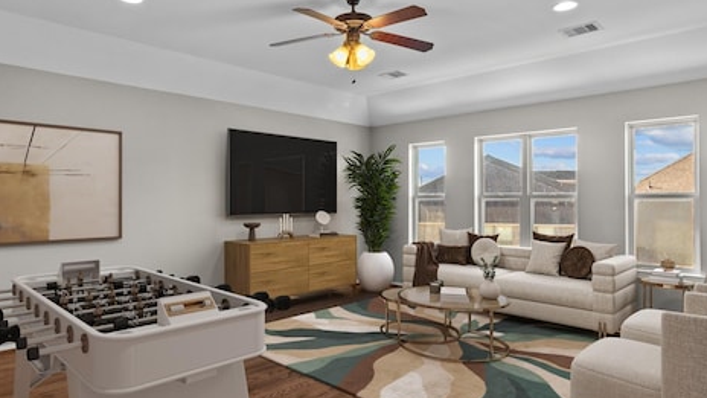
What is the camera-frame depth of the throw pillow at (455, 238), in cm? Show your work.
Opposite edges: (439, 236), (468, 238)
Actual size across the view ≈ 37.8 cm
Apparent size = √((468 - 439)² + (238 - 236)²) = 29 px
Focal length ≈ 460 px
Distance from the camera = focal length × actual size / apparent size = 460 × 37.8 / 29 = 599.6 cm
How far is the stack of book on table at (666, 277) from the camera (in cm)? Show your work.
Opposite edges: (651, 274), (681, 277)
Actual size across the view ≈ 27.8 cm
Apparent size = √((681 - 651)² + (277 - 274)²) = 30 px
Distance from the camera = focal length × actual size / apparent size = 460 × 27.8 / 30 = 426.3 cm
